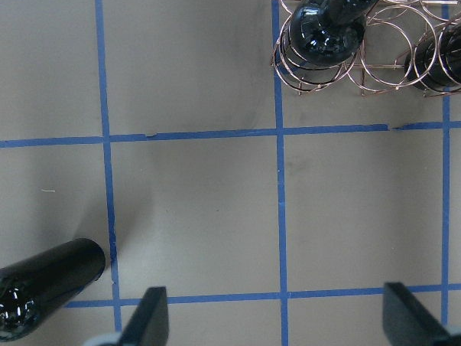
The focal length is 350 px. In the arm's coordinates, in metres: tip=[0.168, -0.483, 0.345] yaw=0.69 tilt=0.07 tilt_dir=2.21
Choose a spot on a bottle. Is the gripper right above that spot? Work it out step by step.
Bottle: pixel (38, 284)
Going straight down, the gripper lands at: (255, 198)
Error right in the image ≈ -0.228 m
Error up in the image ≈ -0.067 m
Image right, in the arm's axes = (cos(yaw), sin(yaw)) = (cos(0.69), sin(0.69)) = (0.771, 0.637)
Image up, in the arm's axes = (-sin(yaw), cos(yaw)) = (-0.637, 0.771)
Move = error right × image right + error up × image up = -0.228 × (0.771, 0.637) + (-0.067) × (-0.637, 0.771) = (-0.133, -0.197) m
Goal = tip + move = (0.168, -0.483) + (-0.133, -0.197) = (0.035, -0.680) m
Distance to move = √((-0.133)² + (-0.197)²) = 0.238 m
Lined up (within 0.02 m)? 0.238 ≥ 0.02, so no
